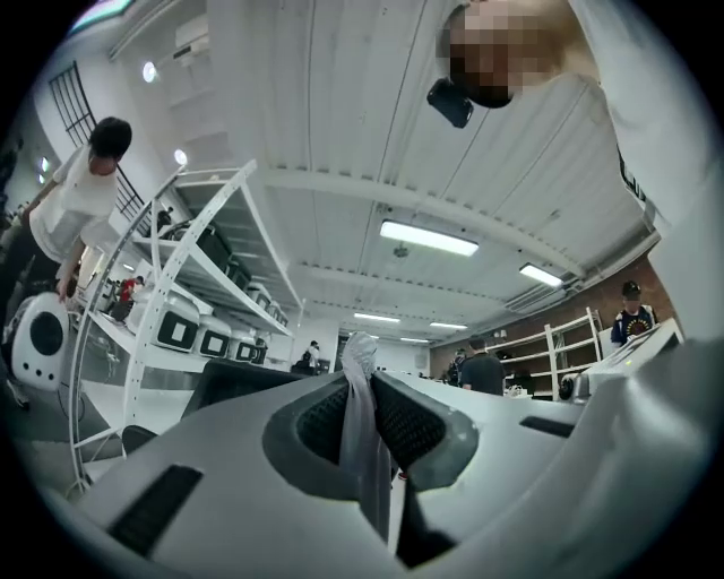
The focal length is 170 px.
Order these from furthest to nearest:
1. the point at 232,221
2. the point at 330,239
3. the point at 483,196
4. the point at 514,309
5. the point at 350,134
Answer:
the point at 514,309, the point at 330,239, the point at 483,196, the point at 350,134, the point at 232,221

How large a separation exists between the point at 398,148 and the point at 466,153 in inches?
25.31

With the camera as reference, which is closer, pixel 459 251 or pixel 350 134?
pixel 350 134

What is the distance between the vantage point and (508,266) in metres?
2.527

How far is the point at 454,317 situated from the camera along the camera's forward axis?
181.57 inches

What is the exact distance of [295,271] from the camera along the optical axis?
328.9 centimetres

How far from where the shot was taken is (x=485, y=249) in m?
2.284

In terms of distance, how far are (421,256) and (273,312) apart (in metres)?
2.279

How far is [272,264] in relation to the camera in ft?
4.397

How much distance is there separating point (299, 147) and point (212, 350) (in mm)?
1870

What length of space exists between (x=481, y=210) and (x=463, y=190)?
40.1 cm

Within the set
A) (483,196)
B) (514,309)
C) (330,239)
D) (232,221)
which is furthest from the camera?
(514,309)

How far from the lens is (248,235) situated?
103.6cm

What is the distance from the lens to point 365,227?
2288 millimetres

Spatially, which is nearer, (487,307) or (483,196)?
(483,196)

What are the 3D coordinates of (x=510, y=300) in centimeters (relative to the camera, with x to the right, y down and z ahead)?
(365.3, 32.8, 351.9)

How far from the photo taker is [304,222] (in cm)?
229.2

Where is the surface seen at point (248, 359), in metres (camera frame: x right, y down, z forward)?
(-0.987, 0.611, 1.223)

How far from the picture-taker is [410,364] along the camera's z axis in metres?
4.821

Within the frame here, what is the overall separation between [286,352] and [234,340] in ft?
13.982

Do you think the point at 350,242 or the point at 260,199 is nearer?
the point at 260,199

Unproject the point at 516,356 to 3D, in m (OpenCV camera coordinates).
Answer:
(3.852, 1.775, 3.324)

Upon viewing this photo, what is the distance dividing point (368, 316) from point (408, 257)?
215.8 centimetres
